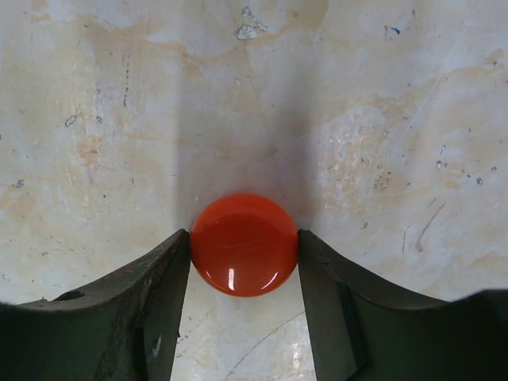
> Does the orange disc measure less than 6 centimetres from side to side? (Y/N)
Y.
